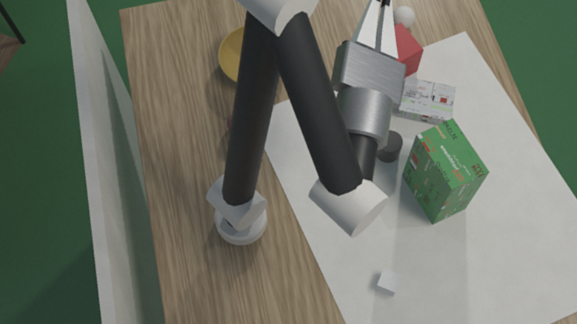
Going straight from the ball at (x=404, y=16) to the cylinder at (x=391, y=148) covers 27.3 cm.
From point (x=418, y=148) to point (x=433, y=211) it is 11.9 cm.
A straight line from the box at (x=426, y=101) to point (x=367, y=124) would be 42.7 cm long.
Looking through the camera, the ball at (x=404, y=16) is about 123.7 cm away.
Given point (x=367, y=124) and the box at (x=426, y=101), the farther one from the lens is the box at (x=426, y=101).
